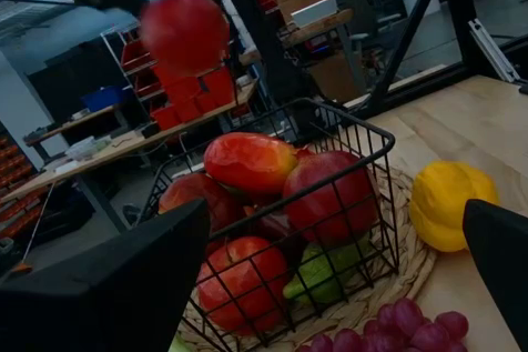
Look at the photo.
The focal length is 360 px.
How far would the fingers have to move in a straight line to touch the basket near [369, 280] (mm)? 232 millimeters
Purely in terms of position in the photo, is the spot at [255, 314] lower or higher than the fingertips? lower
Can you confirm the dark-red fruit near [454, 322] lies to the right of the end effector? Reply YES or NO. YES
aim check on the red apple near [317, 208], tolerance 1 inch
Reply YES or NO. NO
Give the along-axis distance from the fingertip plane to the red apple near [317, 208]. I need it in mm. 158 millimeters
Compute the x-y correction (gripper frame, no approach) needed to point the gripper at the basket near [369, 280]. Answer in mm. 40 millimeters to the right, 157 millimeters down
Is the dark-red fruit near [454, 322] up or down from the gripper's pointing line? down
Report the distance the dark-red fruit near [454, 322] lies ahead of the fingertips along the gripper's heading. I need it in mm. 86 millimeters
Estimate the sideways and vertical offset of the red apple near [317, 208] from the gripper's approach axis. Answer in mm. 6 millimeters to the left, 81 millimeters down
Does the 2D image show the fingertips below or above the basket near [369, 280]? above
